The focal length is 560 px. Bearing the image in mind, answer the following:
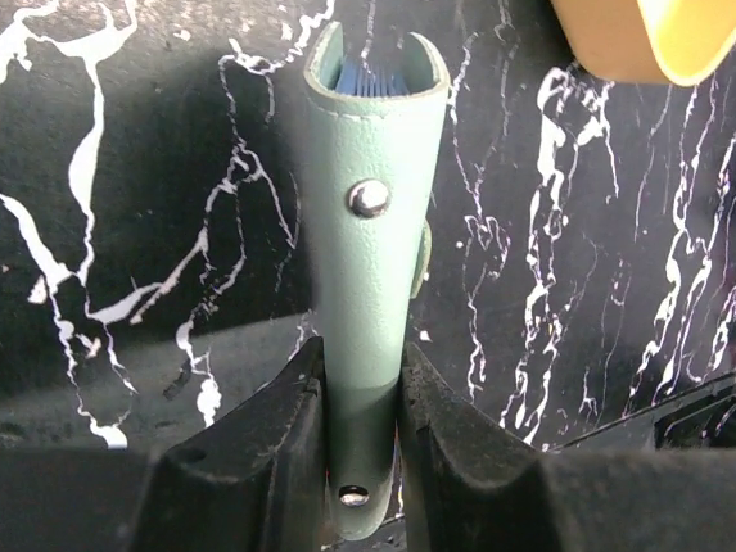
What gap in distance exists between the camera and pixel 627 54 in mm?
219

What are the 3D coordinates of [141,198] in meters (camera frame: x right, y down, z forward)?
(-0.066, -0.023, 0.164)

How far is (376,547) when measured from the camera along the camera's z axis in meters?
0.273

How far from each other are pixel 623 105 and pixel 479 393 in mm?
163

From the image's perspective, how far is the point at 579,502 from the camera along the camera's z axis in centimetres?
3.4

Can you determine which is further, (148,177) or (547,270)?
(547,270)

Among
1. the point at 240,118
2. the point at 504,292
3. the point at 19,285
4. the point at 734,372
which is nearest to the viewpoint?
the point at 19,285

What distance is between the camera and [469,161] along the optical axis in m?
0.232

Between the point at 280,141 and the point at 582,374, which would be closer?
the point at 280,141

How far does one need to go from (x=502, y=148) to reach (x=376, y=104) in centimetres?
17.6

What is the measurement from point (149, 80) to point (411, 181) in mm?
105

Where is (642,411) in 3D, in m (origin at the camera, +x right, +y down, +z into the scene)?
(0.199, 0.098, 0.398)

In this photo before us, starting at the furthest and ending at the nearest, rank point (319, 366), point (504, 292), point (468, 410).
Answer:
point (504, 292) → point (319, 366) → point (468, 410)

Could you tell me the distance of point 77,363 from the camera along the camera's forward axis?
166 mm

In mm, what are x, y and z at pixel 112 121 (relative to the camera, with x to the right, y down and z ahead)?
(-70, -43, 153)

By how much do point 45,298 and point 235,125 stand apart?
0.075 m

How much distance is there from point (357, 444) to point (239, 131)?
0.106m

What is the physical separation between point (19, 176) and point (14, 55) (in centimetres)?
3.0

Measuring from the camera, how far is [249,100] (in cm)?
17.3

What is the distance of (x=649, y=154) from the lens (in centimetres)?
30.7

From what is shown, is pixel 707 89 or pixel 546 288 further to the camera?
pixel 707 89

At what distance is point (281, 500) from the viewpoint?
76 millimetres

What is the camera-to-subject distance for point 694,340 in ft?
1.353
